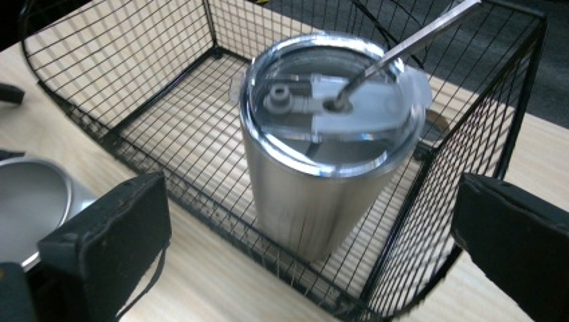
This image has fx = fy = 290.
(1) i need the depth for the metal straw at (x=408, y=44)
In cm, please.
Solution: Roughly 11.9 centimetres.
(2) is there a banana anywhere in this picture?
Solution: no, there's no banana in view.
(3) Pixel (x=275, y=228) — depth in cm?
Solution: Roughly 19.4 centimetres.
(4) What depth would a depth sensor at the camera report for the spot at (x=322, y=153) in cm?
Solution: Roughly 12.7 centimetres.
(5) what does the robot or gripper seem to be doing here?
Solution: it seems to be putting a tumbler into a wire basket or taking it out.
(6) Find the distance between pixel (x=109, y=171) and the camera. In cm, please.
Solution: Roughly 31.3 centimetres.
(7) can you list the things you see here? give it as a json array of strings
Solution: ["silver tumbler", "clear lid", "metal straw", "black wire basket", "silver cup", "black gripper fingers", "light wood table"]
